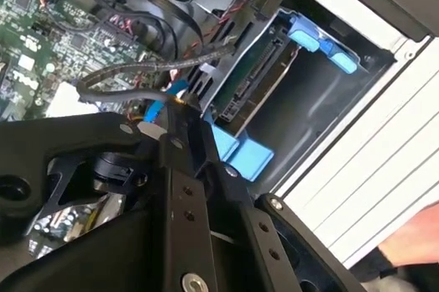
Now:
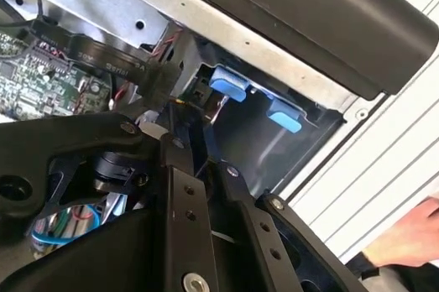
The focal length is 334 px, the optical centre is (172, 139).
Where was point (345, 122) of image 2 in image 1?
[395, 61]
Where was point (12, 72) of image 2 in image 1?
[81, 44]
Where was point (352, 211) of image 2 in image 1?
[377, 197]
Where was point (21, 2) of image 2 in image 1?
out of view
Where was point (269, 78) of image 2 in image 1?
[333, 25]
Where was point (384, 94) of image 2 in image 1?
[429, 37]
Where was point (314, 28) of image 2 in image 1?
out of view
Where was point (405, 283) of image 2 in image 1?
out of view
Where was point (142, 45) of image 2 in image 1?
[214, 10]
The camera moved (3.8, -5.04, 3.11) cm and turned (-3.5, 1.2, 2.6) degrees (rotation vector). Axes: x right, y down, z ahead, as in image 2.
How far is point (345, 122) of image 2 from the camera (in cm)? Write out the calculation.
Match in image 1: (395, 61)
Lens distortion: small
Without the rotation = (395, 61) rotated by (3.5, -1.2, -2.6) degrees = (385, 30)
Disparity in y = 30 - 122 = -92 px
Pixels from centre = 30 - 139 = -109 px
Depth = (focal length * move down - pixels from centre * move ahead) / disparity = (334 * (-5.04) - (-109) * 3.11) / (-92) = (-1683.36 - (-338.99)) / (-92) = -1344.37 / (-92) = 14.6 cm
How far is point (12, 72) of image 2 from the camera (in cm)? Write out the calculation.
Match in image 1: (81, 44)
Lens distortion: small
Without the rotation = (81, 44) rotated by (3.5, -1.2, -2.6) degrees = (67, 25)
Disparity in x = 67 - 12 = 55 px
Pixels from centre = 67 - 172 = -105 px
Depth = (focal length * move right - pixels from centre * move ahead) / disparity = (334 * 3.8 - (-105) * 3.11) / 55 = (1269.2 - (-326.55)) / 55 = 1595.75 / 55 = 29.0 cm
